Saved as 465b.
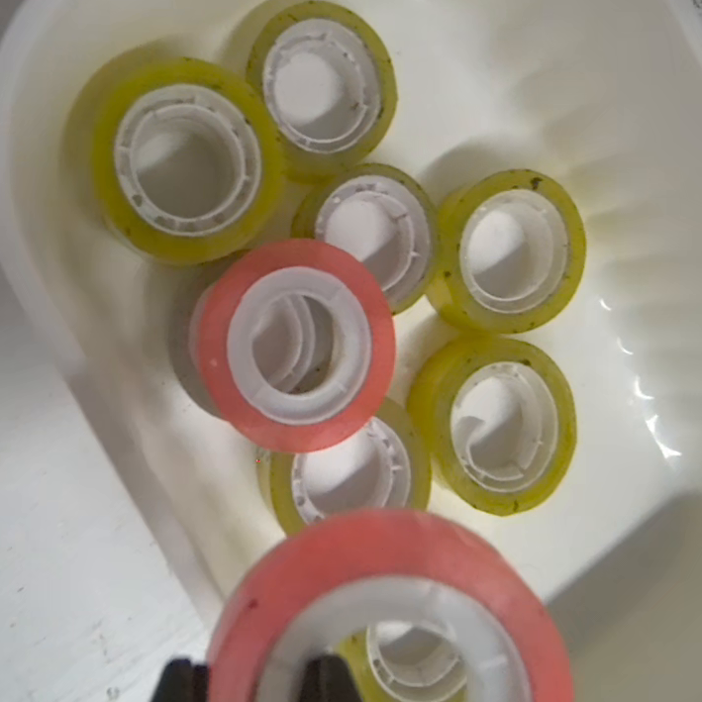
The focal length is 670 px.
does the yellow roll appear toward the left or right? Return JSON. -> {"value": "right"}
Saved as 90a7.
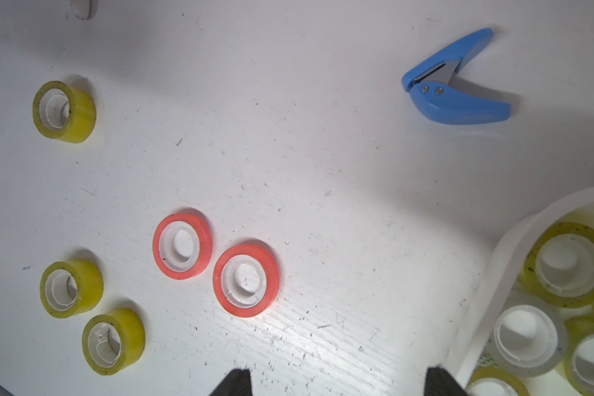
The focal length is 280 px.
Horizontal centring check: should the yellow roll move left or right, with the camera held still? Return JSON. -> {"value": "right"}
